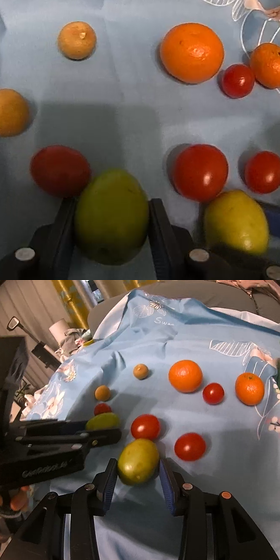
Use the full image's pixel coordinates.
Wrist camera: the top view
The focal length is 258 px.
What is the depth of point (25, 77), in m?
0.159
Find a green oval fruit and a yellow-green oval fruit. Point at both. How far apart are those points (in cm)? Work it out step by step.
Green oval fruit: pixel (112, 216), depth ~ 9.6 cm
Yellow-green oval fruit: pixel (236, 222), depth ~ 10.9 cm
Difference across the image ~ 6.0 cm
Depth difference = 10.9 - 9.6 = 1.3 cm
Total distance = sqrt(difference across the image**2 + depth difference**2) = sqrt(6.0**2 + 1.3**2) = 6.1 cm
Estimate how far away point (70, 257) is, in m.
0.094
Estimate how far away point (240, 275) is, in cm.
6.6
